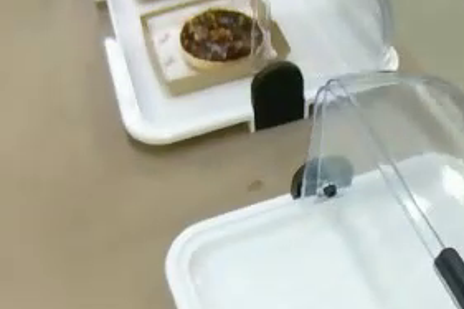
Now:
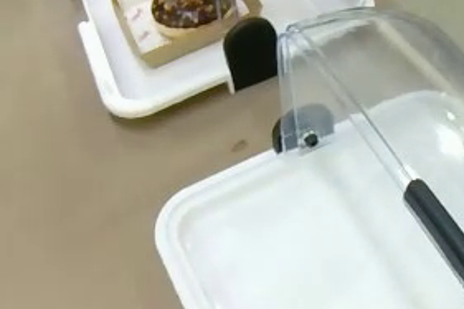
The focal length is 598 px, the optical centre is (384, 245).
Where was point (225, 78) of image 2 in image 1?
[248, 117]
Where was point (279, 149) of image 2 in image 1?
[297, 195]
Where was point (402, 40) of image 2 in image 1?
[437, 108]
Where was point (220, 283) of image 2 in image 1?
out of view
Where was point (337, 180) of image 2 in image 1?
[349, 233]
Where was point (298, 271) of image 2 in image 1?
out of view
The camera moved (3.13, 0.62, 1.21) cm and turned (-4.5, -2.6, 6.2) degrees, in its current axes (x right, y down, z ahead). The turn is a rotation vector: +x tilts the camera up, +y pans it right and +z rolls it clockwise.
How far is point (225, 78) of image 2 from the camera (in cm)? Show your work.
Same point in image 1: (248, 117)
Lens distortion: too large to triangulate
Depth by eye: about 56.3 cm
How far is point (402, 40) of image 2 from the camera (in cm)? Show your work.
Same point in image 1: (437, 108)
Lens distortion: too large to triangulate
Depth by eye: about 38.9 cm
